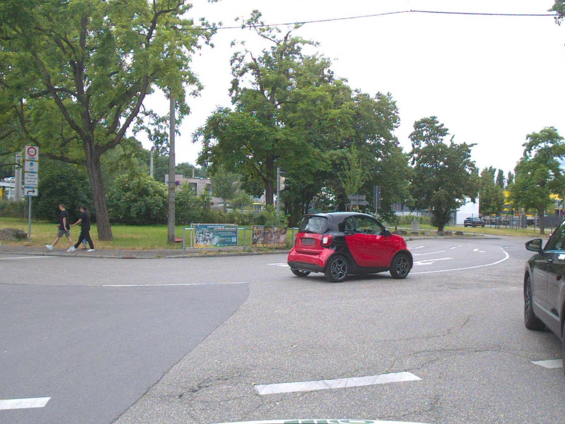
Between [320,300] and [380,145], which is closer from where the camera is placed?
[320,300]

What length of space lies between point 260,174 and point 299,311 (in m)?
23.5

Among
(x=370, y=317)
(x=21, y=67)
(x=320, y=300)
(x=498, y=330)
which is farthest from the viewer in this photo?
(x=21, y=67)

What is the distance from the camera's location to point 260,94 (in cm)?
2968

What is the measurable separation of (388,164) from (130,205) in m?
21.4

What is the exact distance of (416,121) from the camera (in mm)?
63365

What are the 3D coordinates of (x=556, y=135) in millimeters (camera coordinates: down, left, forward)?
(-9026, -33783, 69294)

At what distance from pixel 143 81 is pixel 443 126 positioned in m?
42.7

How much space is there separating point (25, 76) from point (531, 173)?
206 ft

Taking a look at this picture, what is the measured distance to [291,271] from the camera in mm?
13301

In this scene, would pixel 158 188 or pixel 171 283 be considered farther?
pixel 158 188

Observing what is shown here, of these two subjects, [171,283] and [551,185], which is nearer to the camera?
[171,283]

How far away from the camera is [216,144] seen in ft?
101

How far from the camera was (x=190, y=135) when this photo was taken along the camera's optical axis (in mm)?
28919

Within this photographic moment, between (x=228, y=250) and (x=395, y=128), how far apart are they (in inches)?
1353

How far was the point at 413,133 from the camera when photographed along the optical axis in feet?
206

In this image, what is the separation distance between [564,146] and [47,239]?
6300 cm

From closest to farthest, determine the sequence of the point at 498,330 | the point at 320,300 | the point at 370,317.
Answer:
1. the point at 498,330
2. the point at 370,317
3. the point at 320,300

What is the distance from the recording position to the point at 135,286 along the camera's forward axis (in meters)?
11.6

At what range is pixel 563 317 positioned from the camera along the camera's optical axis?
18.8 ft

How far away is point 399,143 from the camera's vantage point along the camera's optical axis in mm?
51707

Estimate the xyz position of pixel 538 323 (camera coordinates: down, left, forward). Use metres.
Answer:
(1.39, -3.33, 7.34)

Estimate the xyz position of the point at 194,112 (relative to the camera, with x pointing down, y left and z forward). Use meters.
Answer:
(-4.30, 4.03, 26.10)
